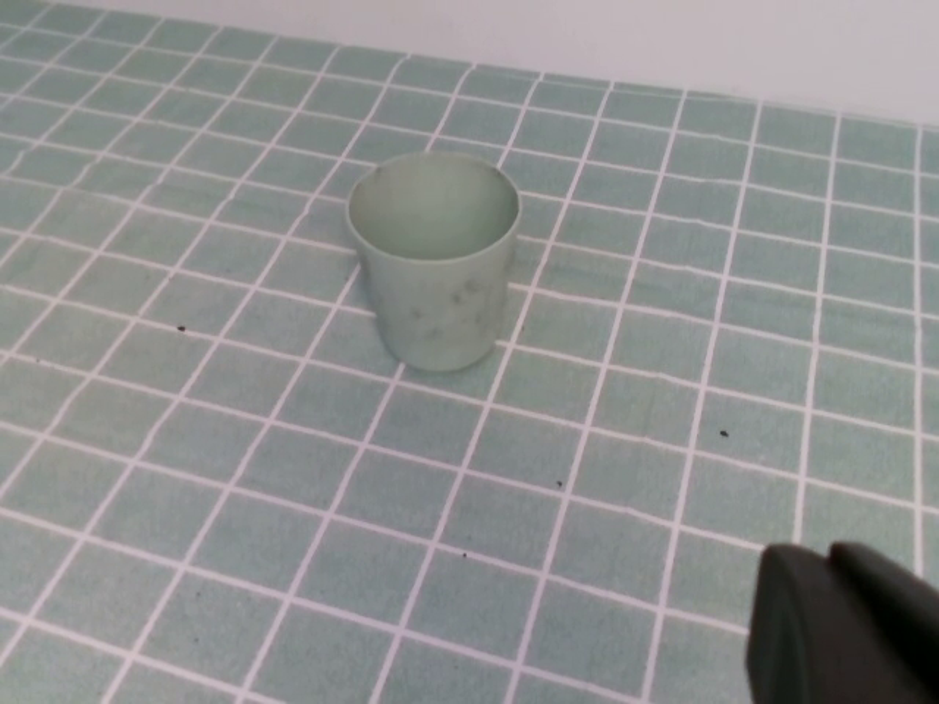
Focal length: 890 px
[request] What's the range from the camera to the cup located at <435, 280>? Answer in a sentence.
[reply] That's 37.4 cm.
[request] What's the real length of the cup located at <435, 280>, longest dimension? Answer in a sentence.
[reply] It comes to about 10.3 cm.
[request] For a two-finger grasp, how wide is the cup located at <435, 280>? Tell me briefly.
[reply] Close to 7.0 cm.
